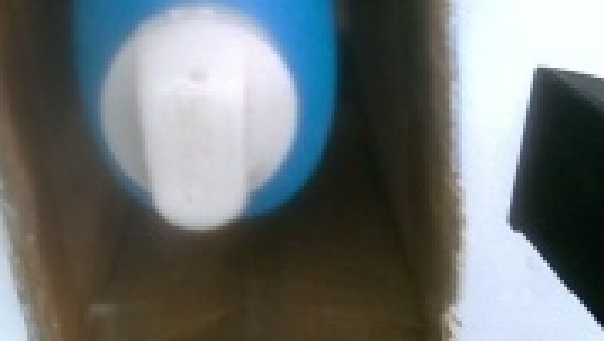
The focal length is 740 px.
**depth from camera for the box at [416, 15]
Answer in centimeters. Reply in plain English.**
Seen from the camera, the box at [416, 15] lies at a depth of 15.6 cm.

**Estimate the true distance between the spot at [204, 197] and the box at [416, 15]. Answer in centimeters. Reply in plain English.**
distance from the spot at [204, 197] to the box at [416, 15] is roughly 6.8 cm

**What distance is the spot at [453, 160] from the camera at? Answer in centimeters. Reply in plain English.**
In this image, the depth of the spot at [453, 160] is roughly 15.5 cm.

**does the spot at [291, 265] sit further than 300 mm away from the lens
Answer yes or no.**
no

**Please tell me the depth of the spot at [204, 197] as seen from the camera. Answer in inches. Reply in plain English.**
From the lens, the spot at [204, 197] is about 4.4 in away.

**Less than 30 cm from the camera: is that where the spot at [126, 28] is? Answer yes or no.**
yes

